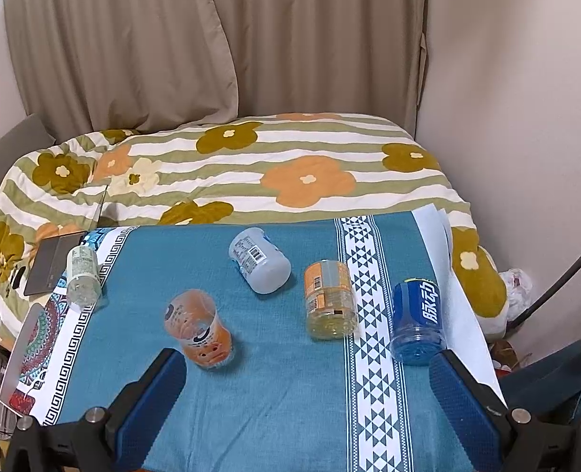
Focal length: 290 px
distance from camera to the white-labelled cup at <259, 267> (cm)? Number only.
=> 36.0
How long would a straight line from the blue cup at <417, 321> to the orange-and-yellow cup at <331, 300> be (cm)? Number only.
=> 9.9
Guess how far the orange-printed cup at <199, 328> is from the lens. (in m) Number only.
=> 0.273
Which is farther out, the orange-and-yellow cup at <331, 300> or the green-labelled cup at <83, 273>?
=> green-labelled cup
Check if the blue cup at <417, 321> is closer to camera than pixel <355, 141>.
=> yes
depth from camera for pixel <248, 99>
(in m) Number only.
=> 1.396
